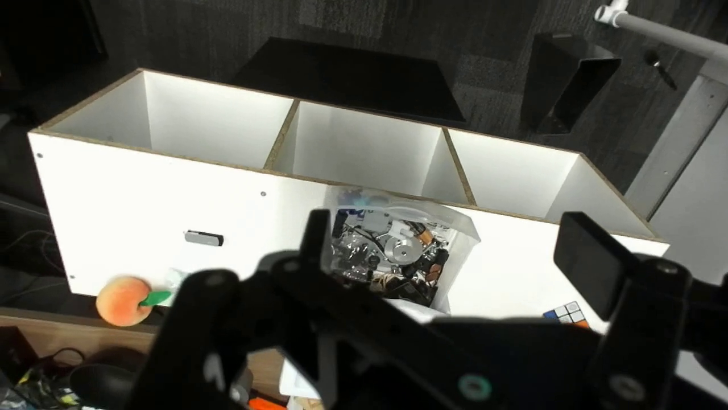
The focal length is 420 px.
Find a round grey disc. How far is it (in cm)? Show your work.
Pixel: (402, 249)
Edges: (384, 249), (422, 252)
Apparent size = √((422 − 384)² + (252 − 249)²) = 38 px
Physical size ≈ 4.4 cm
Distance = focal length × physical size ÷ apparent size = 420 × 4.4 ÷ 38 = 48.6 cm
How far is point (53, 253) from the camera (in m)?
1.671
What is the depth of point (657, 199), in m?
1.385
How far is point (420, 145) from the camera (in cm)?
86.9
